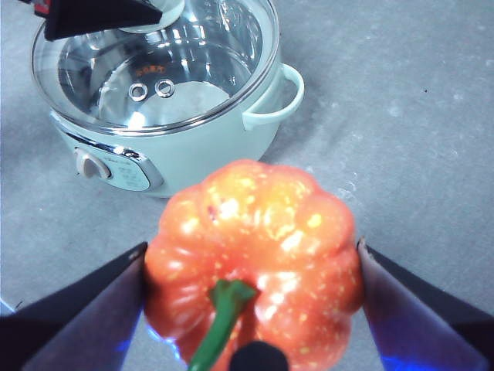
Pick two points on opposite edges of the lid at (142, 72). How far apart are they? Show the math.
Physical span ~ 22.4 cm
Edges: (42, 91), (276, 48)
Apparent span = sqrt((276 - 42)**2 + (91 - 48)**2) = 238 px
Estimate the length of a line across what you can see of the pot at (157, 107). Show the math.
Physical span ~ 23.7 cm
Edges: (53, 120), (300, 76)
Apparent span = sqrt((300 - 53)**2 + (120 - 76)**2) = 251 px
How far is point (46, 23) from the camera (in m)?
0.290
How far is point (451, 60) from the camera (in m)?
0.494
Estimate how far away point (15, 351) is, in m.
0.068
